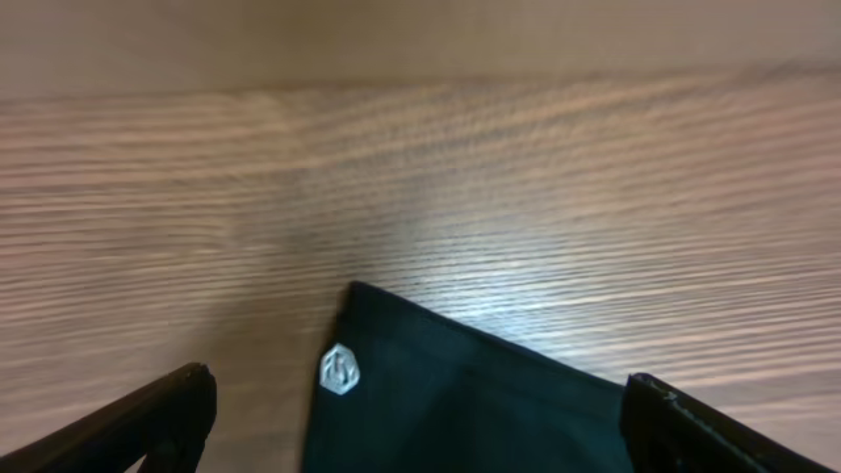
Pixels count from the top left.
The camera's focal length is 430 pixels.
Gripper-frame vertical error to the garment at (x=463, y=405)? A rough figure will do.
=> 8 cm down.
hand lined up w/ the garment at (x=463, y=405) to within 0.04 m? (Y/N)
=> N.
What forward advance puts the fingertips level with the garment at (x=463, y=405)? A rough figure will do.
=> 7 cm.
